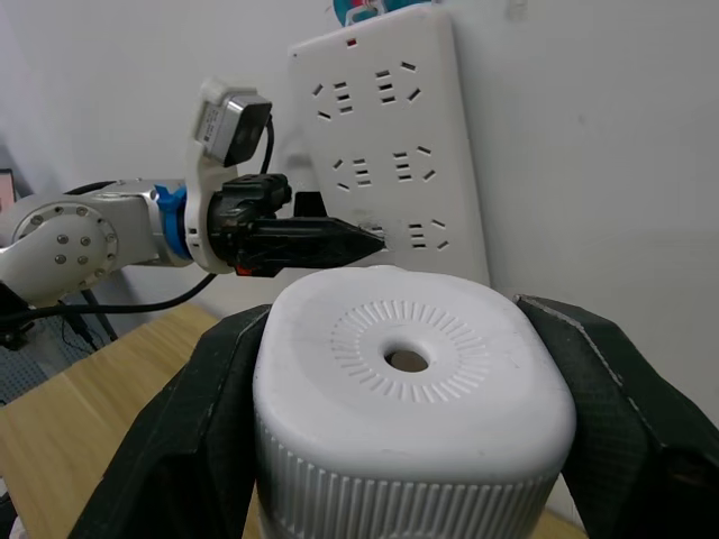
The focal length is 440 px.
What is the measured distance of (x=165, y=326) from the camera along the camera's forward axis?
68.8 centimetres

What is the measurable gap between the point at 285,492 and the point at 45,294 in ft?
0.80

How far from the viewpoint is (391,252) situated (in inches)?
10.64

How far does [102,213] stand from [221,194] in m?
0.07

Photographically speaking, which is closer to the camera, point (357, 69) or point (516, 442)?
point (516, 442)

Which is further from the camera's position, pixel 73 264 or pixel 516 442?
pixel 73 264

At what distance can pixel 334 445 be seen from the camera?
0.203ft

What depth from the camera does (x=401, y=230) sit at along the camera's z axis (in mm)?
261

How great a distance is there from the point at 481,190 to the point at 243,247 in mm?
139

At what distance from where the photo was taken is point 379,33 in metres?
0.21

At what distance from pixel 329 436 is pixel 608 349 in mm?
45

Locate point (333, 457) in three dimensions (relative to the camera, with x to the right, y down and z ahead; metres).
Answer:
(-0.004, 0.025, 0.061)

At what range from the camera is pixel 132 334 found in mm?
682

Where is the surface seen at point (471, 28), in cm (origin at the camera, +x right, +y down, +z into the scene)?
(5.4, -11.9, 21.0)

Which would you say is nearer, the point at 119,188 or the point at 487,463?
the point at 487,463

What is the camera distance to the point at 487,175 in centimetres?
24.0

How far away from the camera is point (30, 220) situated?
236 millimetres

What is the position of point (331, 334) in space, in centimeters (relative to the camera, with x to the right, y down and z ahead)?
(-0.5, 1.2, 8.5)

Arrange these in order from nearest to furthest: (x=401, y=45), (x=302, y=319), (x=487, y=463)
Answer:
(x=487, y=463) → (x=302, y=319) → (x=401, y=45)

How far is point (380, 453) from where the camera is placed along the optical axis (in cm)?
6.1

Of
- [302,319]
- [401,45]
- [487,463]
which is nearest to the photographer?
[487,463]

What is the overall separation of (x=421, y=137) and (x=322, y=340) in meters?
0.17

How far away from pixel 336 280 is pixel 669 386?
2.63 inches
